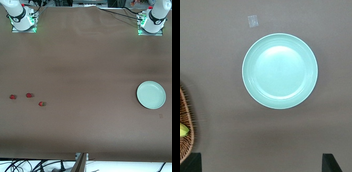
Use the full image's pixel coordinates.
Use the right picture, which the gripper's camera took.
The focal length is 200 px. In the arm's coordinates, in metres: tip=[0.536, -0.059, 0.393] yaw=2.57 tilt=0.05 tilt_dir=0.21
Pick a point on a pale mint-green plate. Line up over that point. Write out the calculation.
Pale mint-green plate: pixel (279, 71)
Going straight down, the gripper lands at: (276, 85)
Gap right in the image ≈ 0.008 m
Gap up in the image ≈ 0.037 m
Image right, in the arm's axes = (cos(yaw), sin(yaw)) = (cos(2.57), sin(2.57)) = (-0.841, 0.541)
Image up, in the arm's axes = (-sin(yaw), cos(yaw)) = (-0.541, -0.841)
Move = gap right × image right + gap up × image up = 0.008 × (-0.841, 0.541) + 0.037 × (-0.541, -0.841) = (-0.027, -0.027) m
Goal = tip + move = (0.536, -0.059) + (-0.027, -0.027) = (0.509, -0.086) m
Distance to move = √((-0.027)² + (-0.027)²) = 0.038 m
Lined up before moving (within 0.02 m)? 0.038 ≥ 0.02, so no
